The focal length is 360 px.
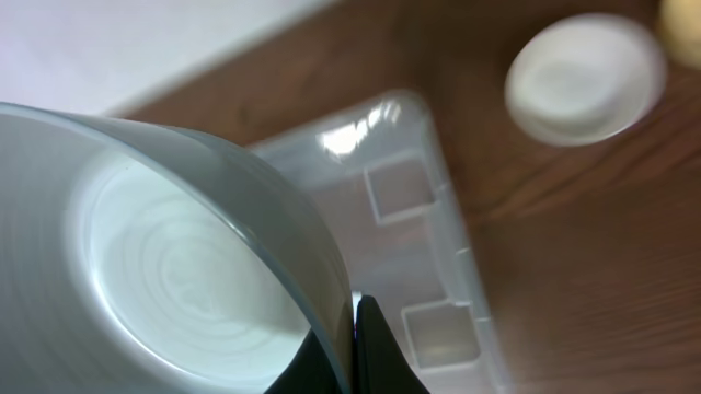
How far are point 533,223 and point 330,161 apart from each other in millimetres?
238

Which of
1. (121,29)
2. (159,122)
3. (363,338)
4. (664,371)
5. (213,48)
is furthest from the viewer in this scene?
(159,122)

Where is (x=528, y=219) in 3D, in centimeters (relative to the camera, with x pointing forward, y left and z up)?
(36.4, -18.7, -2.5)

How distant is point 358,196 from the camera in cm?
42.5

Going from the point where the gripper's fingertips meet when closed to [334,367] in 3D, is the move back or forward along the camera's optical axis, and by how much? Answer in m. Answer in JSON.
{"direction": "back", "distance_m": 0.034}

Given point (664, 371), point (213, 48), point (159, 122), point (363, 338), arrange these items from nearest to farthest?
point (363, 338) < point (664, 371) < point (213, 48) < point (159, 122)

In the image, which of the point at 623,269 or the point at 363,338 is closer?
the point at 363,338

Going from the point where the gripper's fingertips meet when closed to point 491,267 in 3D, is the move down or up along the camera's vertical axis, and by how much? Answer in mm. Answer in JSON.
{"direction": "down", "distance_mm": 41}

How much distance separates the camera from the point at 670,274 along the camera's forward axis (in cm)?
32.1

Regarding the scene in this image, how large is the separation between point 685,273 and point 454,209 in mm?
208

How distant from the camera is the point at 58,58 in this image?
1.463ft

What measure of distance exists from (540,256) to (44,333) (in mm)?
382

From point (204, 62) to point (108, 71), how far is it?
4.98 inches

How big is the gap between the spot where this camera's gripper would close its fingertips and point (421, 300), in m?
0.317

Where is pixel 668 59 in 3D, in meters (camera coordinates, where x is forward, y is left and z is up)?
(0.338, -0.308, 0.130)

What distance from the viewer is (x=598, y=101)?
352 millimetres

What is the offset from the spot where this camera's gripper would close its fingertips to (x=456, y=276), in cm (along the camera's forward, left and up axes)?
(28.7, -11.7, -5.2)

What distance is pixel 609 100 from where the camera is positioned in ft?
1.145

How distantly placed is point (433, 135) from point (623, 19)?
0.217 metres

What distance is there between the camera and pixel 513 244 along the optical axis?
0.367 metres

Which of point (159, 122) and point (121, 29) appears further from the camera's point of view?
point (159, 122)

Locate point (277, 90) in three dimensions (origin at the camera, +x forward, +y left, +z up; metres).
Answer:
(0.479, 0.094, 0.142)

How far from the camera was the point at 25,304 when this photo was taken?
0.403ft

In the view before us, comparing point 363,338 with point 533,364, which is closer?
point 363,338

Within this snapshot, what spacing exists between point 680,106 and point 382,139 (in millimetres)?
287

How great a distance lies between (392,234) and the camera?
0.407m

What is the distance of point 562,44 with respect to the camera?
1.171ft
